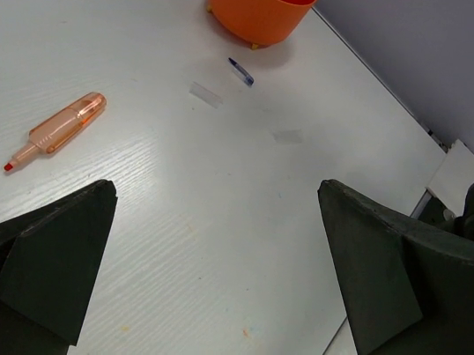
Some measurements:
Of the orange highlighter near x=48, y=136 and the blue pen, the one the claw is nearest to is the orange highlighter.
